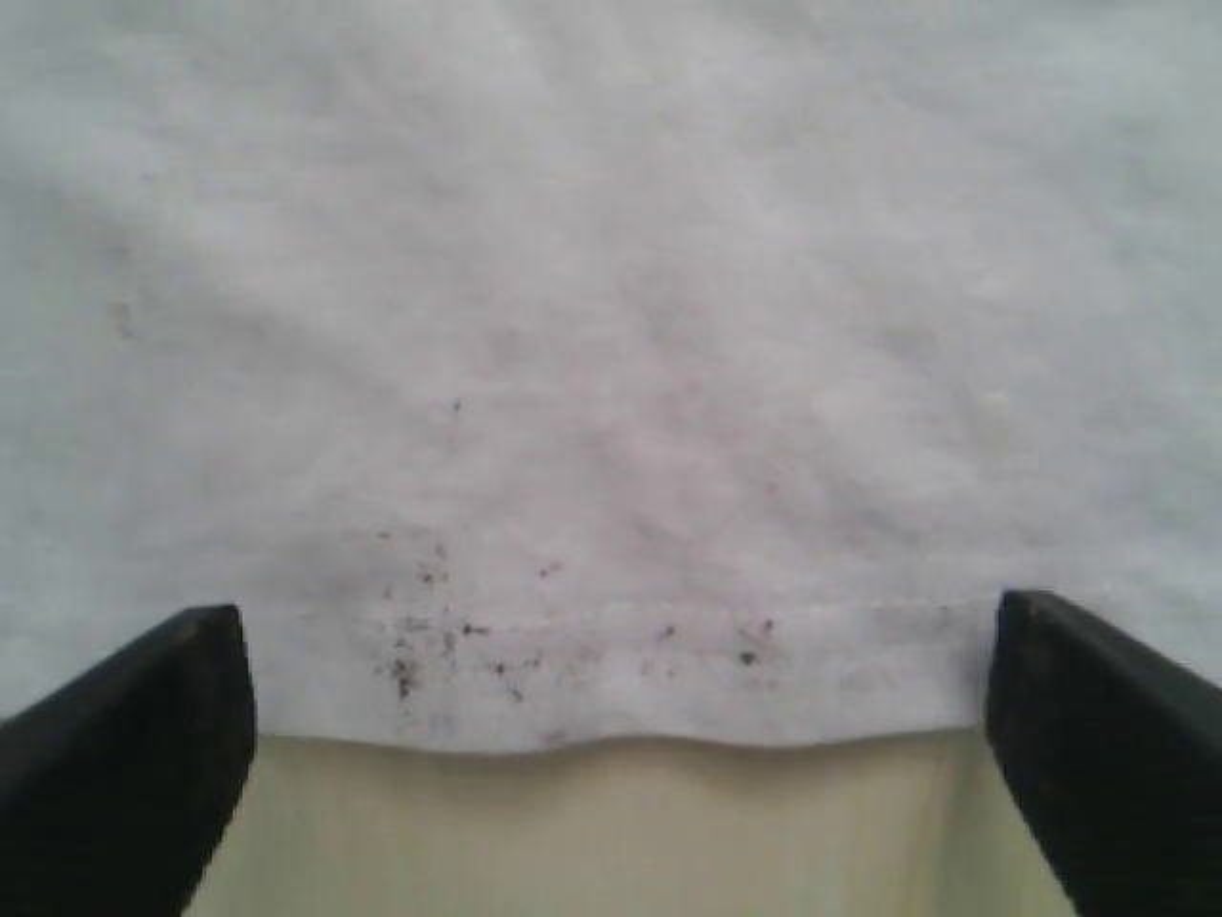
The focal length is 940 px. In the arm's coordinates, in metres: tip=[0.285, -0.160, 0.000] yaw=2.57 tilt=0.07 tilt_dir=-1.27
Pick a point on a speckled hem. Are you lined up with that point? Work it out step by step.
Speckled hem: at (573, 669)
Spot straight below the gripper: (624, 609)
Offset right in the image: about -0.008 m
Offset up in the image: about -0.008 m
Image right, in the arm's axes = (cos(yaw), sin(yaw)) = (cos(2.57), sin(2.57)) = (-0.841, 0.541)
Image up, in the arm's axes = (-sin(yaw), cos(yaw)) = (-0.541, -0.841)
Move = offset right * image right + offset up * image up = -0.008 * (-0.841, 0.541) + (-0.008) * (-0.541, -0.841) = (0.011, 0.002) m
Goal = tip + move = (0.285, -0.160) + (0.011, 0.002) = (0.296, -0.158) m
Distance to move = sqrt(0.011^2 + 0.002^2) = 0.011 m
Lined up (within 0.02 m)? 0.011 < 0.02, so yes
